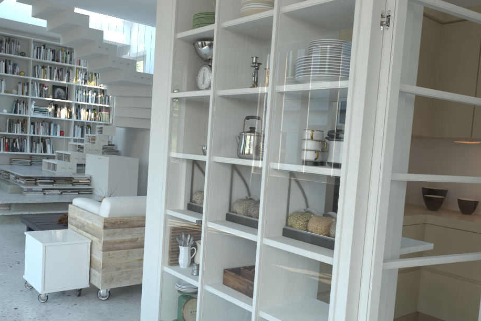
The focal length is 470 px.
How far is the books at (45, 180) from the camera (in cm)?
760.6
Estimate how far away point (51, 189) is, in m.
7.593
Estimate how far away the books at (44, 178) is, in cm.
763.2
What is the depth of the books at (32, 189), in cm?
740.5
